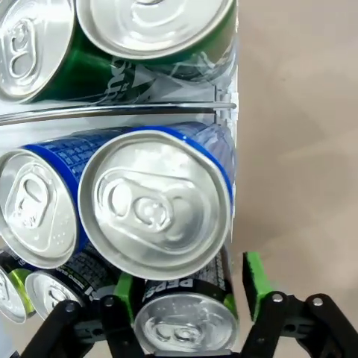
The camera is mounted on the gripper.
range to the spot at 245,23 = 0.187 meters.
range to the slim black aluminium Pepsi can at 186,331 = 0.103 meters.
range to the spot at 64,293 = 0.126 meters.
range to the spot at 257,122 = 0.207 meters.
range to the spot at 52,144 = 0.104 meters.
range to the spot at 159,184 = 0.084 meters.
